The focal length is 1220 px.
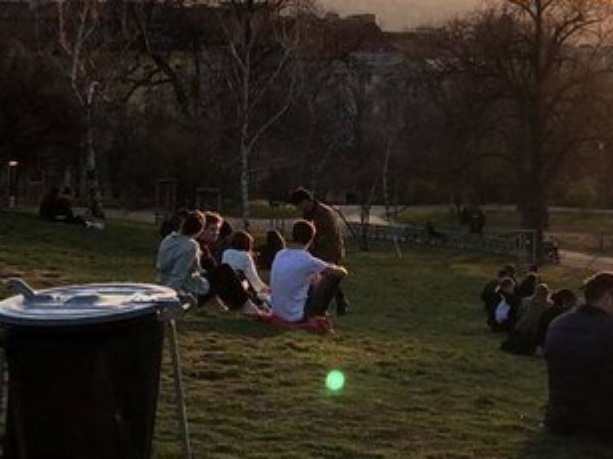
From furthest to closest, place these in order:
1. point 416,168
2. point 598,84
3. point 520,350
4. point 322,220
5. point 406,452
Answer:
point 416,168 → point 598,84 → point 322,220 → point 520,350 → point 406,452

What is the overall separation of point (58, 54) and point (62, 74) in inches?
82.4

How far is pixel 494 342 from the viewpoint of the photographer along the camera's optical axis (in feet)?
48.1

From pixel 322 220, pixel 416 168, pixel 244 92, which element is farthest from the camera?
pixel 416 168

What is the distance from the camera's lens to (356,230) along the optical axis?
122 ft

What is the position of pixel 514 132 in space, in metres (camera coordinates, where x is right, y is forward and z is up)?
(7.74, 45.32, 3.63)

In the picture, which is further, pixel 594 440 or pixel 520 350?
pixel 520 350

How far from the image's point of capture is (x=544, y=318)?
12827 mm

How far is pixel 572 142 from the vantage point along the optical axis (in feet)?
141

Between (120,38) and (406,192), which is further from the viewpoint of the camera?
(406,192)

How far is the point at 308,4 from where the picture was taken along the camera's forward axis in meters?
49.4

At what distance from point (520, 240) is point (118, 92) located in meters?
19.1

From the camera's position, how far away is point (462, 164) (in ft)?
153

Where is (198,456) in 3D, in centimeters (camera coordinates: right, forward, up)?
(-60, 754, -132)

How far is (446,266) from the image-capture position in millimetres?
29615

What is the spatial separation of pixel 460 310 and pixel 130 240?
10121 millimetres

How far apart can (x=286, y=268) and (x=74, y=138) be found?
28.6 metres

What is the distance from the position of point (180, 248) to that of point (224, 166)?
101ft

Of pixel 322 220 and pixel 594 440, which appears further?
pixel 322 220

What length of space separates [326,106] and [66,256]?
32549 mm

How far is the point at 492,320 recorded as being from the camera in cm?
1563

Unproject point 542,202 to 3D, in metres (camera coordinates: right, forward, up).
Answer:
(8.27, 42.57, 0.93)

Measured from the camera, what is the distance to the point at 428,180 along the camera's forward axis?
56.7 m
